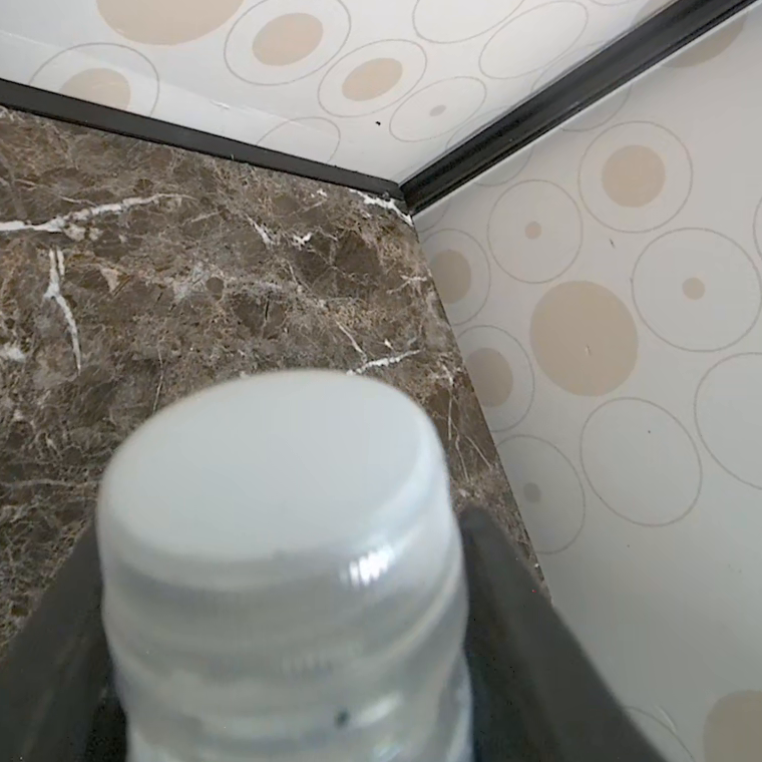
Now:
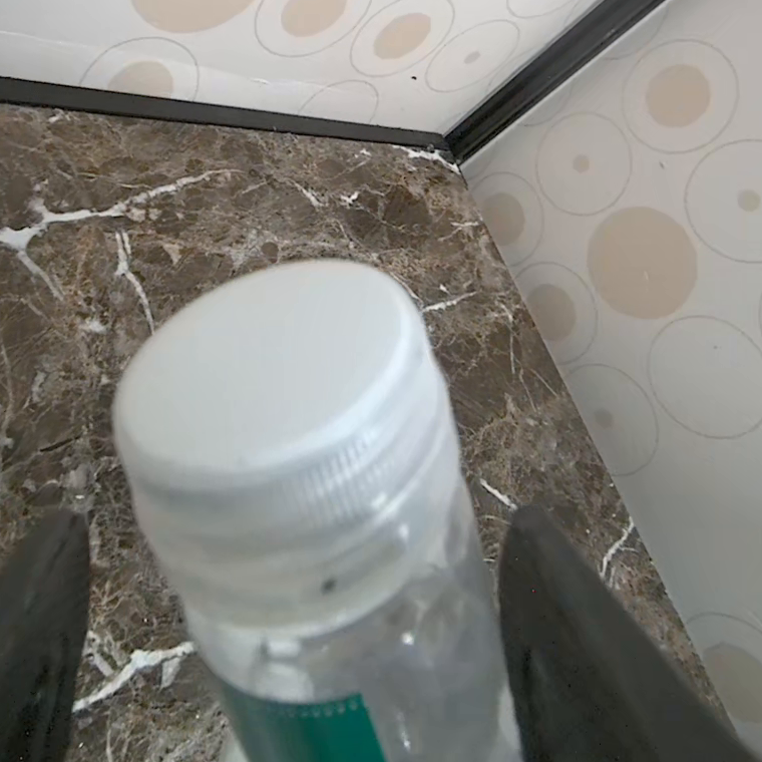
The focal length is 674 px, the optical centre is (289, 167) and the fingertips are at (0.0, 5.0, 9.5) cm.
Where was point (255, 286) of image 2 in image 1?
[271, 382]
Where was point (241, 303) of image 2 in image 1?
[255, 397]
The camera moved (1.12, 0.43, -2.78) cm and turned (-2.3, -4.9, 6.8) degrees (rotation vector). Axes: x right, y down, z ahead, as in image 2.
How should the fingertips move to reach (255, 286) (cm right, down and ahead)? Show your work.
Match in image 1: (271, 382)
Lens distortion: small
Corrected for the turn = (271, 382) rotated by (2.3, 4.9, -6.8) degrees = (352, 350)
Parallax in x = 352 - 255 = 97 px
Pixels from centre = 352 - 289 = 63 px
Depth = (focal length * move right - pixels from centre * move ahead) / parallax = (674 * 1.12 - 63 * (-2.78)) / 97 = (754.88 - (-175.14)) / 97 = 930.02 / 97 = 9.6 cm
Right of the camera = (x - centre x) * depth / focal length = (255 - 289) * 9.6 / 674 = -0.5 cm
Down from the camera = (y - centre y) * depth / focal length = (286 - 167) * 9.6 / 674 = 1.7 cm
From the fingertips = (right, down, depth) - fingertips = (-0.5, 1.7, 9.6) - (0.0, 5.0, 9.5) = (-0.5, -3.3, 0.1) cm
Between the fingers? no
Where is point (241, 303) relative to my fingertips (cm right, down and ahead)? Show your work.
Match in image 1: (255, 397)
Lens distortion: small
Corrected for the turn = (255, 397) rotated by (2.3, 4.9, -6.8) degrees = (338, 366)
Parallax in x = 338 - 241 = 97 px
Pixels from centre = 338 - 289 = 49 px
Depth = (focal length * move right - pixels from centre * move ahead) / parallax = (674 * 1.12 - 49 * (-2.78)) / 97 = (754.88 - (-136.22)) / 97 = 891.1 / 97 = 9.2 cm
Right of the camera ≈ -0.7 cm
Down from the camera ≈ 1.7 cm
From the fingertips = (right, down, depth) - fingertips = (-0.7, 1.7, 9.2) - (0.0, 5.0, 9.5) = (-0.7, -3.3, -0.3) cm
Between the fingers? no
